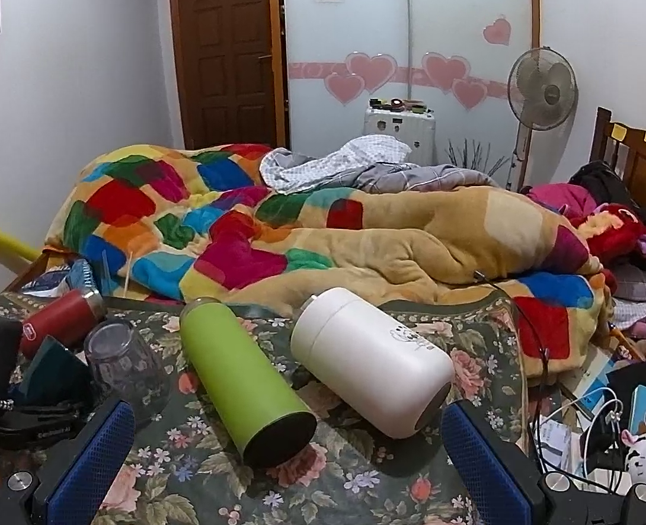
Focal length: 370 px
the point at (78,214) z distance from camera: 72 cm
farthest of the point at (49,87) and the point at (335,269): The point at (49,87)
the point at (471,75) camera depth: 177 cm
distance camera to the point at (456,113): 189 cm
the point at (527,162) vs the point at (286,151) depth delta: 86 cm
the point at (286,151) distance from the point at (335,269): 58 cm
